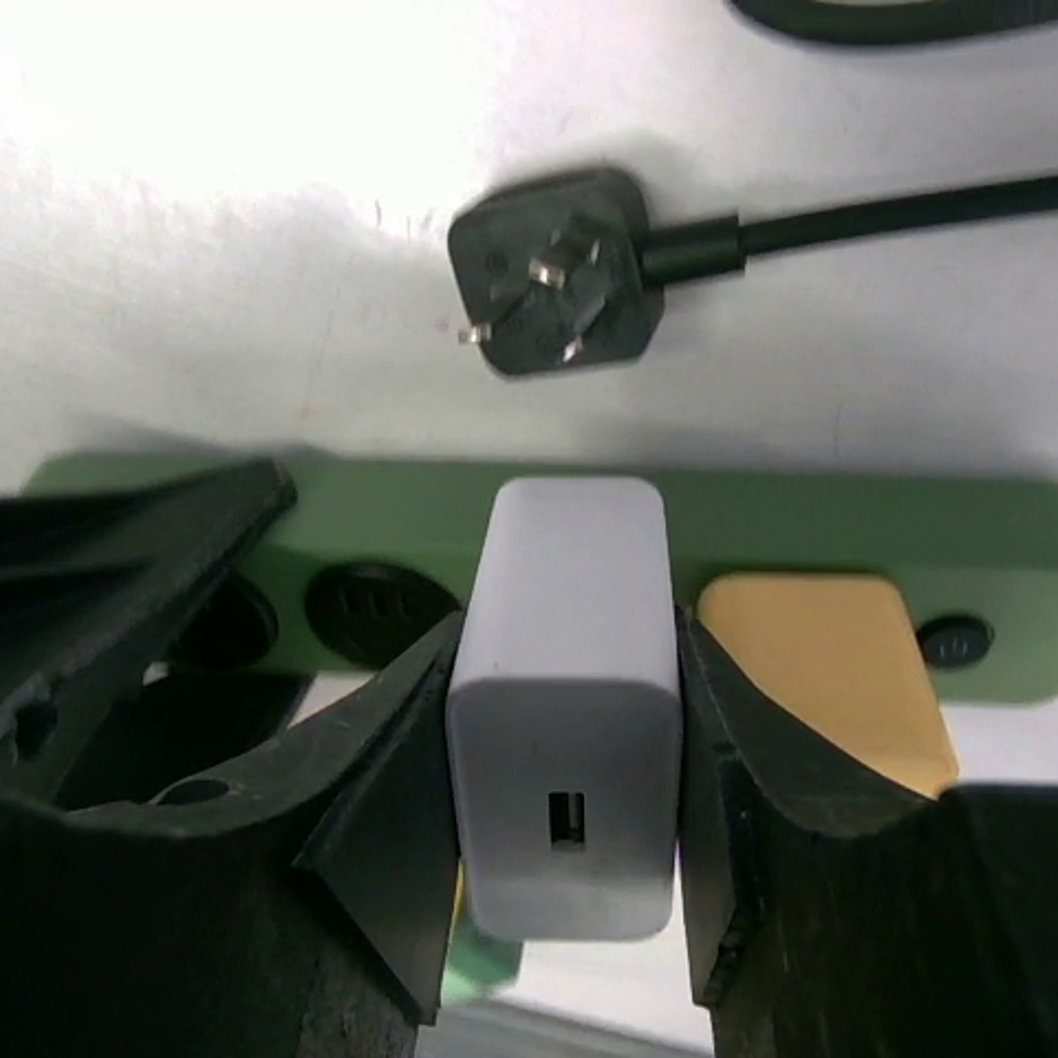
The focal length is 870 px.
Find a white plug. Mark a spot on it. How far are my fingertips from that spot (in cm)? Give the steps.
Where the fingertips would meet: pixel (573, 632), depth ≈ 14.9 cm
White plug: pixel (565, 717), depth ≈ 11.4 cm
Ahead = object depth - fingertip depth = 11.4 - 14.9 = -3.5 cm
Right of the fingertips ≈ 0.0 cm
Down from the fingertips ≈ 0.7 cm
Total distance = √(ahead² + right² + down²) = √((-3.5)² + 0.0² + 0.7²) = 3.6 cm
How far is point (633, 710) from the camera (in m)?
0.114
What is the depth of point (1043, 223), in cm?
16.5
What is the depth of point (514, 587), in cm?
12.9
